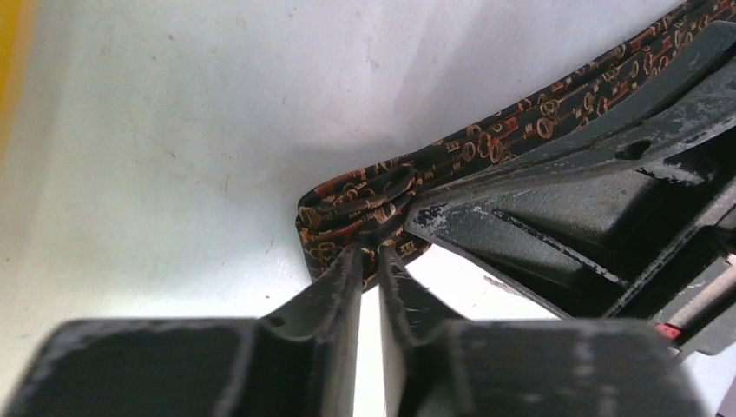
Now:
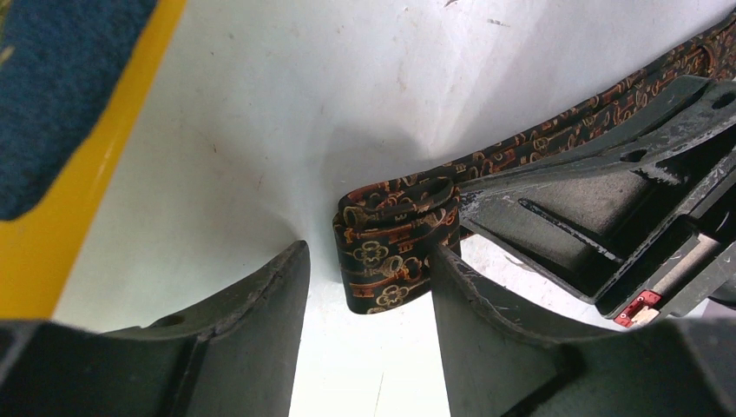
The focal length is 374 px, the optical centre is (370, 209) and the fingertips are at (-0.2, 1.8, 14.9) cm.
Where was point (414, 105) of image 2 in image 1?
[391, 83]
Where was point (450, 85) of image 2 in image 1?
[433, 55]
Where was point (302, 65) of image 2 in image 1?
[254, 57]
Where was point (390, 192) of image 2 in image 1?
[364, 181]
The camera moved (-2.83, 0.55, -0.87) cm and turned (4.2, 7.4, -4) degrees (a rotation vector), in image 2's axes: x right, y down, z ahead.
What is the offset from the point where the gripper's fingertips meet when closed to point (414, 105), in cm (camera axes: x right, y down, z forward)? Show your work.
Match in image 1: (391, 83)
Lens distortion: small
Corrected for the turn = (391, 83) rotated by (-4.2, -7.4, 4) degrees = (350, 113)
Disparity in x = 350 - 414 = -64 px
Pixels from centre = 350 - 370 = -20 px
Depth = (focal length * move right - pixels from centre * move ahead) / disparity = (374 * (-2.83) - (-20) * (-0.87)) / (-64) = (-1058.42 - 17.4) / (-64) = -1075.82 / (-64) = 16.8 cm
Right of the camera = (x - centre x) * depth / focal length = (414 - 370) * 16.8 / 374 = 2.0 cm
Down from the camera = (y - centre y) * depth / focal length = (105 - 209) * 16.8 / 374 = -4.7 cm
From the fingertips = (right, down, depth) - fingertips = (2.0, -4.7, 16.8) - (-0.2, 1.8, 14.9) = (2.2, -6.5, 1.9) cm
Between the fingers? no
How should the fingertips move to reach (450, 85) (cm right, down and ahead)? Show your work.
Match in image 1: (433, 55)
Lens distortion: small
Corrected for the turn = (433, 55) rotated by (-4.2, -7.4, 4) degrees = (392, 91)
Disparity in x = 392 - 450 = -58 px
Pixels from centre = 392 - 370 = 22 px
Depth = (focal length * move right - pixels from centre * move ahead) / disparity = (374 * (-2.83) - 22 * (-0.87)) / (-58) = (-1058.42 - (-19.14)) / (-58) = -1039.28 / (-58) = 17.9 cm
Right of the camera = (x - centre x) * depth / focal length = (450 - 370) * 17.9 / 374 = 3.8 cm
Down from the camera = (y - centre y) * depth / focal length = (85 - 209) * 17.9 / 374 = -5.9 cm
From the fingertips = (right, down, depth) - fingertips = (3.8, -5.9, 17.9) - (-0.2, 1.8, 14.9) = (4.0, -7.7, 3.0) cm
Between the fingers? no
